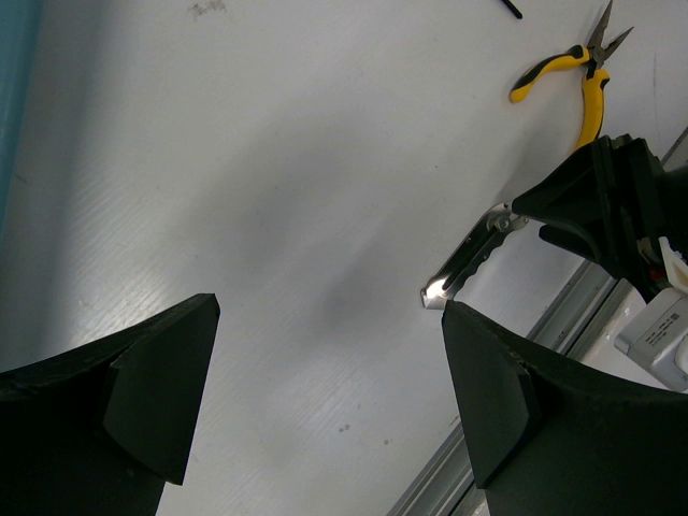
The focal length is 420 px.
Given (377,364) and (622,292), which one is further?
(622,292)

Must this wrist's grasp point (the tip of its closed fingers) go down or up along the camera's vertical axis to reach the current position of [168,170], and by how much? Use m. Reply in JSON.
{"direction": "up", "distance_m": 0.081}

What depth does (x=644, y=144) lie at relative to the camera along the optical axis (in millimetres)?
260

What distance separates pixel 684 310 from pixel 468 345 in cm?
17.2

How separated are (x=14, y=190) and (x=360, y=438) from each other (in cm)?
30.5

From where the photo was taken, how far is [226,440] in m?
0.31

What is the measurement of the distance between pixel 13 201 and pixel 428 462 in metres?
0.37

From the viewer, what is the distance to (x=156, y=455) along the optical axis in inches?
4.06

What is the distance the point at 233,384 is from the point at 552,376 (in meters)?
0.27

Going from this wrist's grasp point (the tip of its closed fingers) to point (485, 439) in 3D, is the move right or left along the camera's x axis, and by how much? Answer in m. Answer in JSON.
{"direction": "right", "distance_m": 0.041}

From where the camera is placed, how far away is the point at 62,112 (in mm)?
275

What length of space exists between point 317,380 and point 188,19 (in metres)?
0.28

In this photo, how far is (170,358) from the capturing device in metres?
0.11

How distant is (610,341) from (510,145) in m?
0.22

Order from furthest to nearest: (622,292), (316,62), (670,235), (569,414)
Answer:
(622,292) > (316,62) > (670,235) > (569,414)

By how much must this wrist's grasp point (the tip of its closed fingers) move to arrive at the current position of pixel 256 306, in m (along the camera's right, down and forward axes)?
(-0.060, 0.017, 0.168)

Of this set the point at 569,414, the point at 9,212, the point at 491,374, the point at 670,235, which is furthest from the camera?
the point at 9,212

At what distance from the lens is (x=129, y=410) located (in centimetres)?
9.0

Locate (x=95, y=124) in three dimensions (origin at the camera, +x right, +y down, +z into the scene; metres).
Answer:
(-0.168, -0.093, 0.281)

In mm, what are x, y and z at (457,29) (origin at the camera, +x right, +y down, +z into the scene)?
(99, -204, 367)

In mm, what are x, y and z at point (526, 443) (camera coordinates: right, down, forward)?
(35, 35, 80)

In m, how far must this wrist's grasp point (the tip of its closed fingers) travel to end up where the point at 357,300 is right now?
0.20

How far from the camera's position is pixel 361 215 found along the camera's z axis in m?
0.34

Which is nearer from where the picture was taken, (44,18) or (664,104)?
(44,18)

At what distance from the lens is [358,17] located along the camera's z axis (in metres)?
0.34

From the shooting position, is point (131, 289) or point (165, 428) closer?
point (165, 428)

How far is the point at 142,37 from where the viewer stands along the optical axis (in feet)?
0.95
